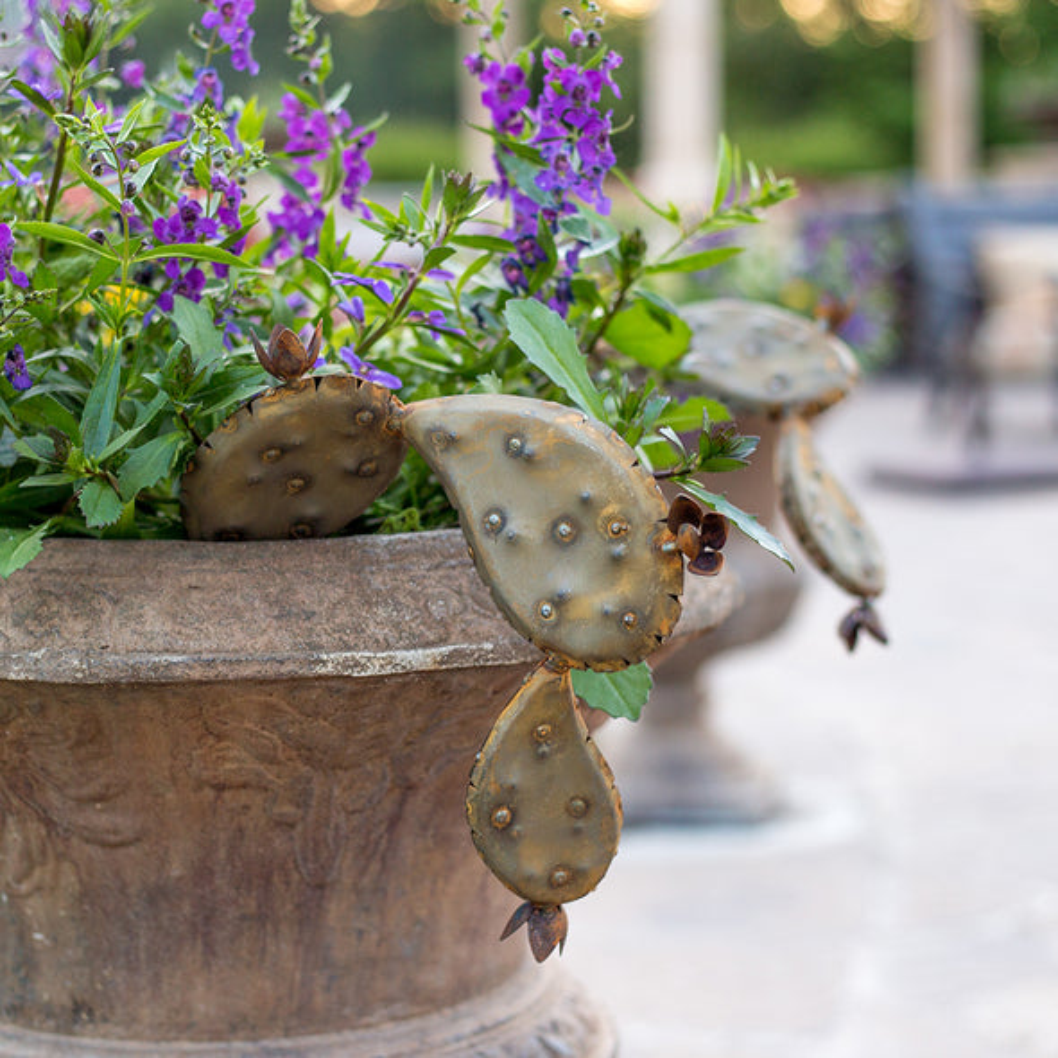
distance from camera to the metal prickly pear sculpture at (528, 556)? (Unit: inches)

53.4 inches

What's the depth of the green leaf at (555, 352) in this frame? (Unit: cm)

142.1 centimetres

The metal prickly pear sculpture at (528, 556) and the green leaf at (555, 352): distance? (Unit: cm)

13.9 centimetres

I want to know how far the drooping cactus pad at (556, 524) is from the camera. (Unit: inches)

53.5 inches

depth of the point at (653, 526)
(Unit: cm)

134.2 centimetres

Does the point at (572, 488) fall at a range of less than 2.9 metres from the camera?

yep

